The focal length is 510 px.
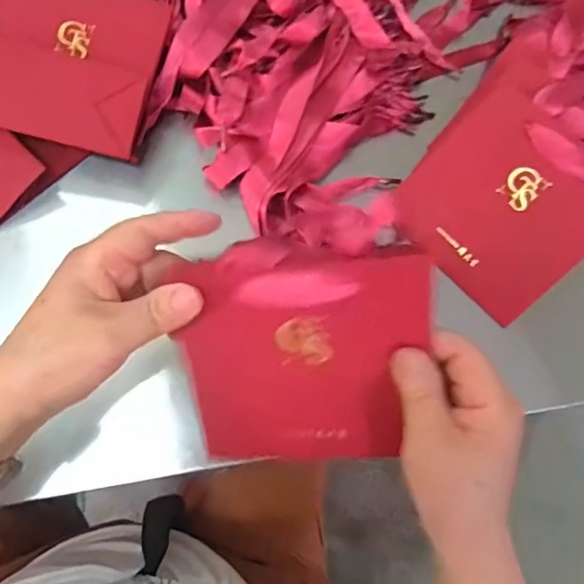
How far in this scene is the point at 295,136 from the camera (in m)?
0.421

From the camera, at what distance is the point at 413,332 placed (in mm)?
282

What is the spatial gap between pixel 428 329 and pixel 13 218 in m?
0.343

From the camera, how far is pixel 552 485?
1000 mm

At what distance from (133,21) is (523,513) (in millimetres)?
1060

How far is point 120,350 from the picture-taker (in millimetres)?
257

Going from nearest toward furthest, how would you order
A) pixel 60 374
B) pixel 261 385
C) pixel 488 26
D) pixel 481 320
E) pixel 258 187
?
pixel 60 374 → pixel 261 385 → pixel 258 187 → pixel 488 26 → pixel 481 320

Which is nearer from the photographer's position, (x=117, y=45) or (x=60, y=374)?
(x=60, y=374)

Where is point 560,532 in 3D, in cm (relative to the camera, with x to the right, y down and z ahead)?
(49.9, 44.6, 99.2)

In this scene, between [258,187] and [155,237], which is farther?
[258,187]

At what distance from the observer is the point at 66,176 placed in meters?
0.428

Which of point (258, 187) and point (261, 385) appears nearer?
point (261, 385)

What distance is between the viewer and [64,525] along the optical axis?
0.573 meters

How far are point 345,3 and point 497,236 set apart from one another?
0.239 meters

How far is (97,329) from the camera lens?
0.809 feet

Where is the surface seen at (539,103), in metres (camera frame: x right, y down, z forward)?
(0.195, -0.149, 0.405)

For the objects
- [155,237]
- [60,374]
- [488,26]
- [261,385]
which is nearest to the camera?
[60,374]

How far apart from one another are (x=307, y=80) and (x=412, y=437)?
295 millimetres

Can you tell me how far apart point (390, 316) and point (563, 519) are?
0.932 m

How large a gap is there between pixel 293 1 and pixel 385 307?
30.8cm

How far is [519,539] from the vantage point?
1023 millimetres

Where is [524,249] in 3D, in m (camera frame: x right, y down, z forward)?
(0.184, -0.034, 0.411)

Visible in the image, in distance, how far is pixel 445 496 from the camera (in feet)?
0.907
